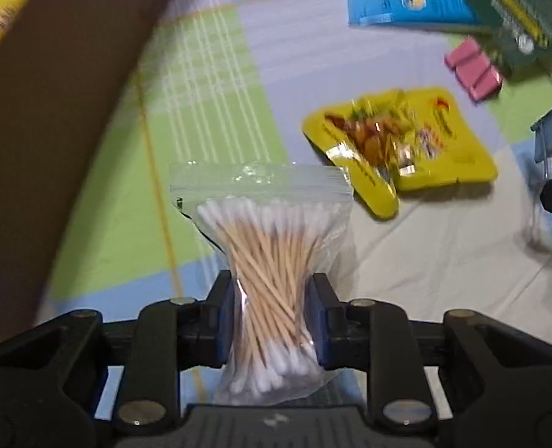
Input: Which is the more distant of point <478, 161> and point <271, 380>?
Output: Point <478, 161>.
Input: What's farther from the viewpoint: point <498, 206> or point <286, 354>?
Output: Point <498, 206>.
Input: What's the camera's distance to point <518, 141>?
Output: 27.2 cm.
